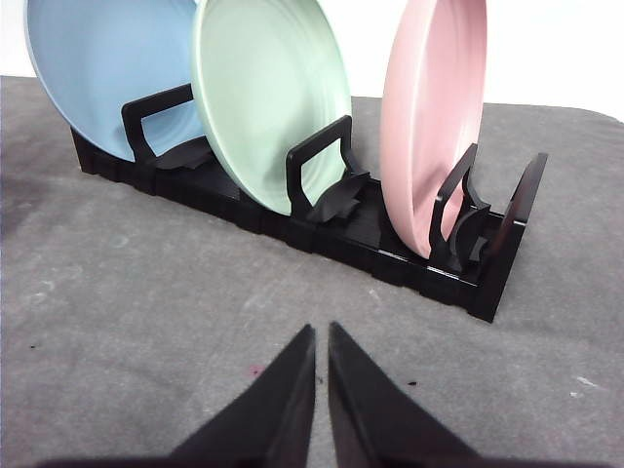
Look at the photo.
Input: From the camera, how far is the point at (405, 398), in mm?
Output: about 75 mm
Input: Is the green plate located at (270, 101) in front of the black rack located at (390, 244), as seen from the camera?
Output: no
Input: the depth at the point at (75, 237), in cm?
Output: about 35 cm
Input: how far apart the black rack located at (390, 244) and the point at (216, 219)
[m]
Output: about 0.15 m
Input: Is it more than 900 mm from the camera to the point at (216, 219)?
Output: no
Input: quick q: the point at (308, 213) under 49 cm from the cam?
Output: yes
